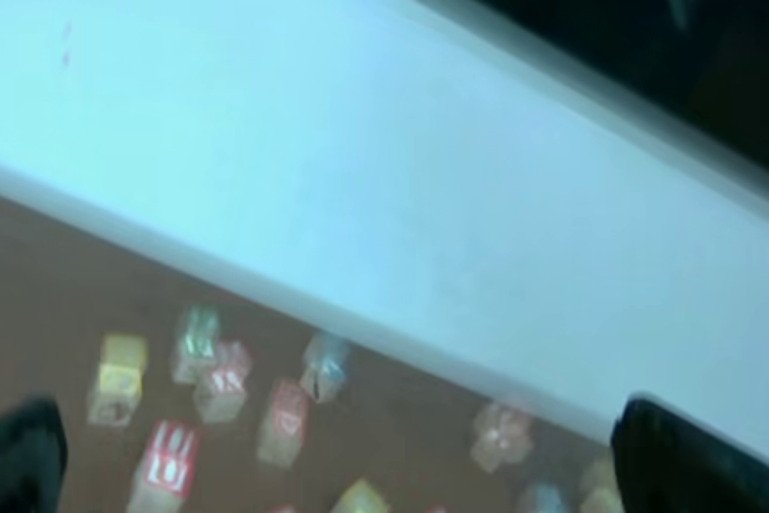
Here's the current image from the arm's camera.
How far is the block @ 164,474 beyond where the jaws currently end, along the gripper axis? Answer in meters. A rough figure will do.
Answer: Something like 0.19 meters.
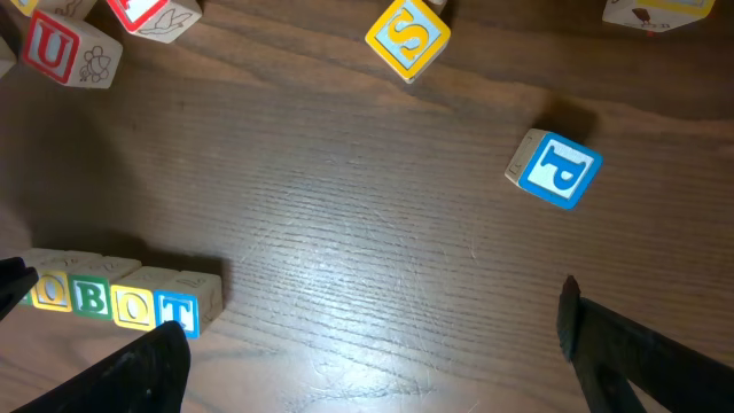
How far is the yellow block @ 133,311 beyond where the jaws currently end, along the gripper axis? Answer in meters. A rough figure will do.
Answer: Something like 0.11 meters.
